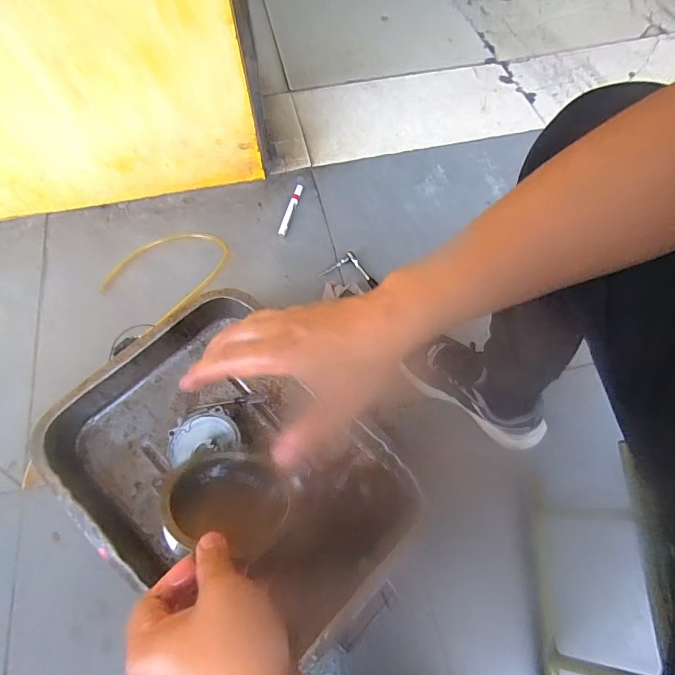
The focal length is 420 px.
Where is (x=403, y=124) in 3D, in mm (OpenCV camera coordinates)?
(163, -527, 1040)

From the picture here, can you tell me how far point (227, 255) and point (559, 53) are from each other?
42.28 inches

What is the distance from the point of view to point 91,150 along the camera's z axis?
84.0 centimetres

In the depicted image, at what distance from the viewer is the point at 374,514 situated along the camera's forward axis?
655mm

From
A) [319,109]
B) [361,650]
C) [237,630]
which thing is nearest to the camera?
[237,630]

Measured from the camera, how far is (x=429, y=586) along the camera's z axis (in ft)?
2.041

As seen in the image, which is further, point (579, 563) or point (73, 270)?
point (73, 270)

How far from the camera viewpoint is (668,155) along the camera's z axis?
23.2 cm

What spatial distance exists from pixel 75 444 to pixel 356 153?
82.5 centimetres

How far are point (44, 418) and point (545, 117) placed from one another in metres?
1.211

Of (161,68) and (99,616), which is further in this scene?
(161,68)

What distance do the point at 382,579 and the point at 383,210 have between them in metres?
0.696

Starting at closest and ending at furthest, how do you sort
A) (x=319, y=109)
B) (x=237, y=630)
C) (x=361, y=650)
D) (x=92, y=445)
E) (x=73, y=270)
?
(x=237, y=630), (x=361, y=650), (x=92, y=445), (x=73, y=270), (x=319, y=109)

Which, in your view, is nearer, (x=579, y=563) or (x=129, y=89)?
(x=579, y=563)

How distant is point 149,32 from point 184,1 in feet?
0.255

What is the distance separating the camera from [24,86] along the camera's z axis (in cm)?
72.0

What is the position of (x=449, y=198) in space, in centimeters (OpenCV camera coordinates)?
(24.7, -30.5, 92.2)

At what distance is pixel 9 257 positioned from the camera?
89.6cm

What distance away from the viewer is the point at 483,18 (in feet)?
4.081

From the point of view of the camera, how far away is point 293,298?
0.819 metres

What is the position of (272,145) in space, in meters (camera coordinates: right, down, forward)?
(-0.155, -0.459, 1.002)

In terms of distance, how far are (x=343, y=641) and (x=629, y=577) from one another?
1.391ft

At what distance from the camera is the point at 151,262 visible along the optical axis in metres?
0.833
